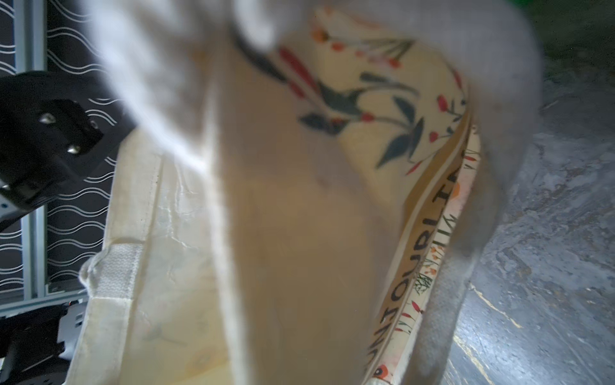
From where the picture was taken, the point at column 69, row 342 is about 12 inches away.
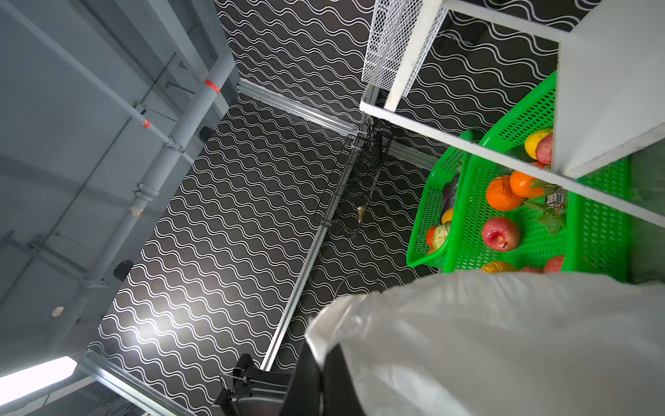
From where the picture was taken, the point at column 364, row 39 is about 23 inches away.
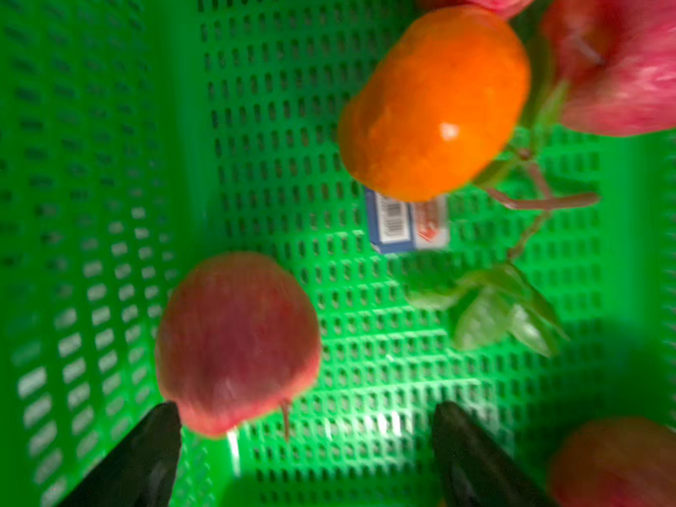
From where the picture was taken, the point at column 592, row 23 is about 5 inches away.
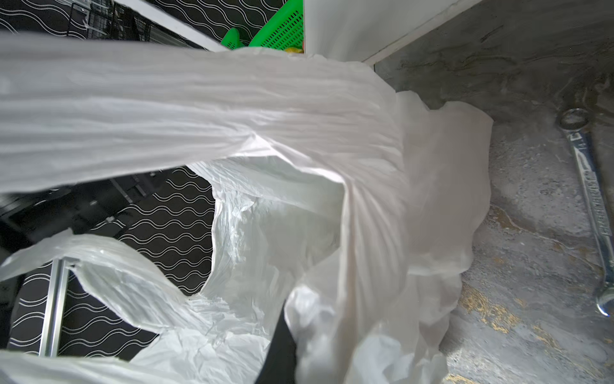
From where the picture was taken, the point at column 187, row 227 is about 29 inches away.
